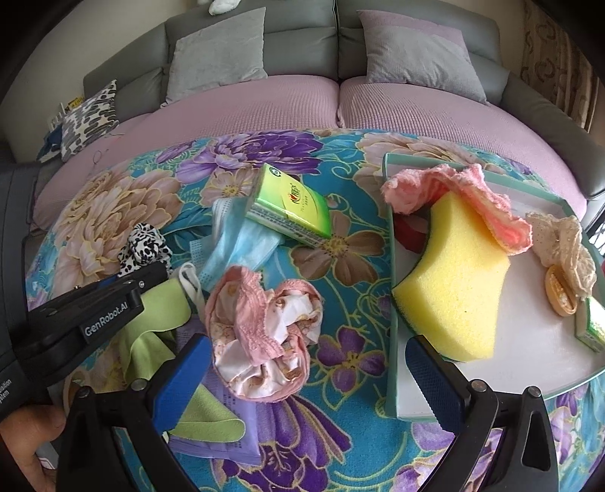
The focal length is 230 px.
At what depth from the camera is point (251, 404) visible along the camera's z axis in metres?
0.121

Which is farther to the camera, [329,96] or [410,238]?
[329,96]

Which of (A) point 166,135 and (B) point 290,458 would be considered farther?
(A) point 166,135

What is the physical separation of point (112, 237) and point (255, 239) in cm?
21.8

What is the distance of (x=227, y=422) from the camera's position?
0.107 meters

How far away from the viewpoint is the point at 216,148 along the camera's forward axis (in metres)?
0.294

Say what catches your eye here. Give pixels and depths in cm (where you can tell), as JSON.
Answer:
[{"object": "tray", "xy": [394, 303]}, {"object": "yellow sponge", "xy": [458, 291], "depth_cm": 10.8}, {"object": "blue face mask", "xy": [242, 242], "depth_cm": 16.2}]

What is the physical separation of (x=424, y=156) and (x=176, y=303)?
0.316 meters

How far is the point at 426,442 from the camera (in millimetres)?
100

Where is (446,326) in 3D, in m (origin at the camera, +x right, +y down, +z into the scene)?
(0.072, 0.031, 0.101)

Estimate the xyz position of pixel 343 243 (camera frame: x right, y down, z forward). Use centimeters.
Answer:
(3.0, -1.9, 18.5)

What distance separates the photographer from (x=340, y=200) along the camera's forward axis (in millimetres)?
214

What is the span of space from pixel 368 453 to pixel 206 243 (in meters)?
0.198

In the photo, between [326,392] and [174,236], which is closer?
[326,392]

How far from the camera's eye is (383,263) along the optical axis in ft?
0.566

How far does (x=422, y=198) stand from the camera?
0.154m

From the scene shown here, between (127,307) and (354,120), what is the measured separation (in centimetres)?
45.3

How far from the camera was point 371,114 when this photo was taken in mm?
366
